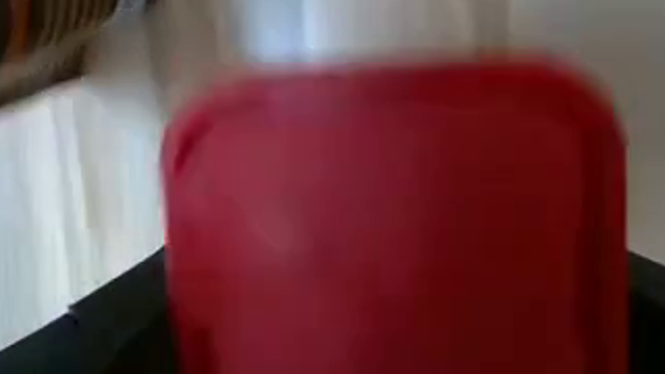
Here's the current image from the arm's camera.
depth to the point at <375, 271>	69 millimetres
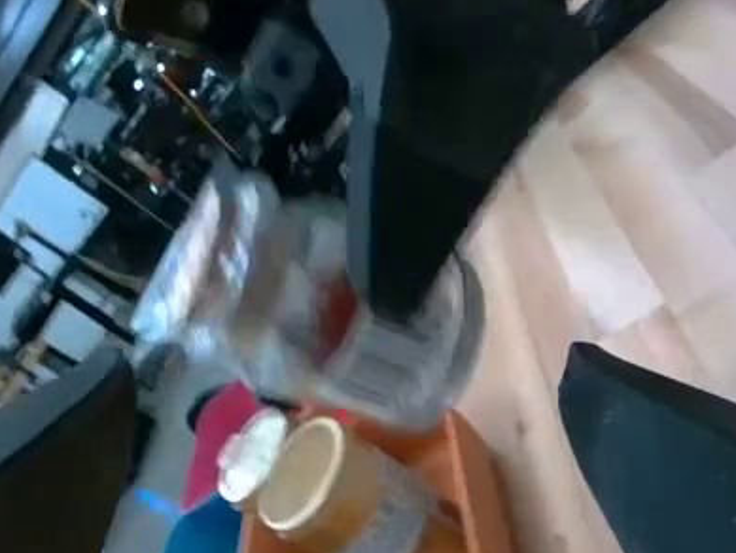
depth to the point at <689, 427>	80 millimetres
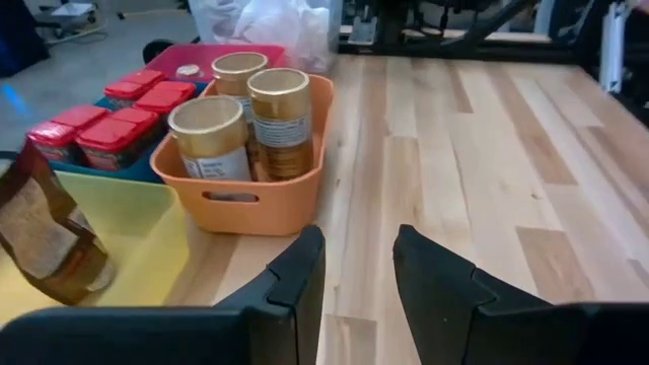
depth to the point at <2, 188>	199 millimetres
